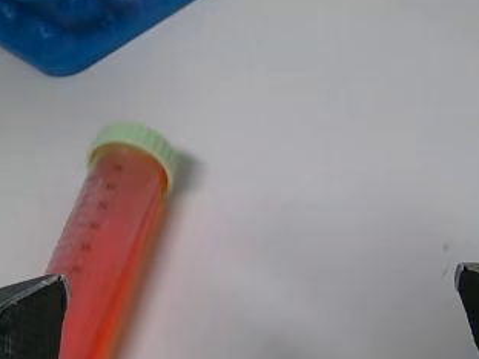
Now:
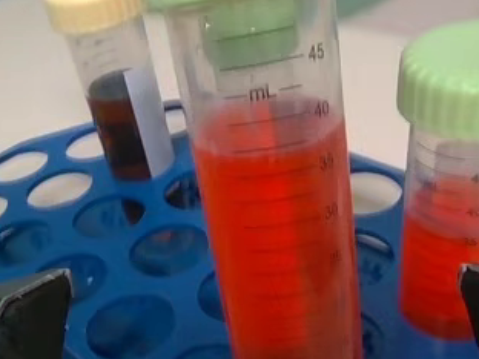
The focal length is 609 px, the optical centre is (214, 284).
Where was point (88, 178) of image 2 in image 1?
out of view
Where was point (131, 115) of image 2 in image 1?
out of view
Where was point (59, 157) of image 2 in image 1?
out of view
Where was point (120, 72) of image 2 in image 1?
out of view
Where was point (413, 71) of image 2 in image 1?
out of view
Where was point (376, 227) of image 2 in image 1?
out of view
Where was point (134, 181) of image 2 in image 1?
out of view
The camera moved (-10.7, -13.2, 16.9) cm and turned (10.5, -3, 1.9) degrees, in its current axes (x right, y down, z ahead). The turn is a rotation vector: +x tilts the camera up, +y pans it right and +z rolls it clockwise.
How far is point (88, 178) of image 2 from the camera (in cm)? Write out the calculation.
In image 1: out of view, so can't triangulate
Depth ≈ 26.6 cm
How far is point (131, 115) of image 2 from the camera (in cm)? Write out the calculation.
In image 1: out of view, so can't triangulate
Depth ≈ 22.8 cm
